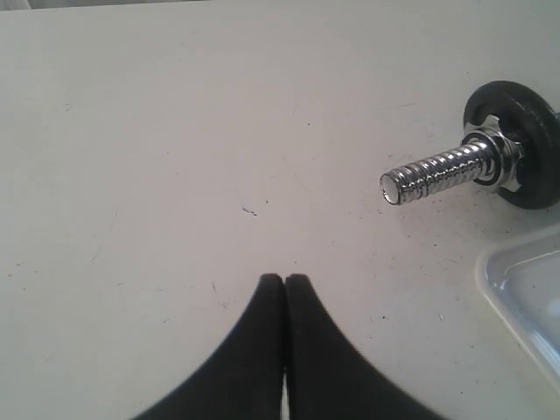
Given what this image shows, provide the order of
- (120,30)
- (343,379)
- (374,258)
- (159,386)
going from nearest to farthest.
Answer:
(343,379), (159,386), (374,258), (120,30)

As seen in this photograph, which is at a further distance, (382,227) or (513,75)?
(513,75)

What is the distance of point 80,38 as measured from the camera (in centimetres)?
57.2

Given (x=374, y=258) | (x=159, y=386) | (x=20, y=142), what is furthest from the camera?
(x=20, y=142)

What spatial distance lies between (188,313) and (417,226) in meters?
0.16

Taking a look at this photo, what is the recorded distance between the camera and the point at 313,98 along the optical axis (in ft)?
1.41

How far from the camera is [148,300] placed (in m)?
0.26

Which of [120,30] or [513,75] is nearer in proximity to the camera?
[513,75]

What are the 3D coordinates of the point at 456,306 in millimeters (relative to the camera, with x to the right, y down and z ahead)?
(103, 67, 252)

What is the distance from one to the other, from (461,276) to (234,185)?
17.2 cm

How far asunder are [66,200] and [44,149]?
84 millimetres

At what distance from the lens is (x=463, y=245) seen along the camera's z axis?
0.28 metres

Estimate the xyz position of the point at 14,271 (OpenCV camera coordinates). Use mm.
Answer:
(-173, 53, 285)

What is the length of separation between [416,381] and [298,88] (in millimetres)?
307

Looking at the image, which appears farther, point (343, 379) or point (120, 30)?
point (120, 30)

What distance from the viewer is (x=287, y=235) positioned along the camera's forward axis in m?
0.30

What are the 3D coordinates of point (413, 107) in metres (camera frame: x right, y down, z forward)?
(0.127, -0.079, 0.408)

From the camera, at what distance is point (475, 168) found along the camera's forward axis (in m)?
0.27

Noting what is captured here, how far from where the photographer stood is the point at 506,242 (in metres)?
0.28

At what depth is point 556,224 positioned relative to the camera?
0.29 metres

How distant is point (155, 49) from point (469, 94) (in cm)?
36.5

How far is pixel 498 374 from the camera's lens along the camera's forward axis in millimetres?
224

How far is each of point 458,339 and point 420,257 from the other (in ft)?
0.18
